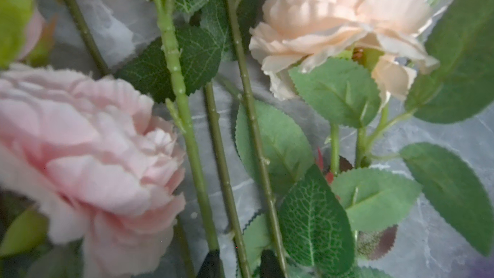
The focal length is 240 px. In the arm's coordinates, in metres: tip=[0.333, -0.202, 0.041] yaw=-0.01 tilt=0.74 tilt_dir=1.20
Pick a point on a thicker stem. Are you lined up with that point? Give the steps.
Thicker stem: pixel (200, 178)
Going straight down, the gripper lands at: (222, 249)
Offset right in the picture ~ -0.015 m
Offset up in the picture ~ 0.032 m
Picture right, in the arm's axes = (cos(yaw), sin(yaw)) = (cos(-0.01), sin(-0.01)) = (1.000, -0.010)
Picture up, in the arm's axes = (-sin(yaw), cos(yaw)) = (0.010, 1.000)
Move = offset right * picture right + offset up * picture up = -0.015 * (1.000, -0.010) + 0.032 * (0.010, 1.000) = (-0.015, 0.032) m
Target = tip + move = (0.333, -0.202) + (-0.015, 0.032) = (0.318, -0.170) m
Length of the move = sqrt((-0.015)**2 + 0.032**2) = 0.035 m
Lined up (within 0.02 m)? 0.035 >= 0.02, so no
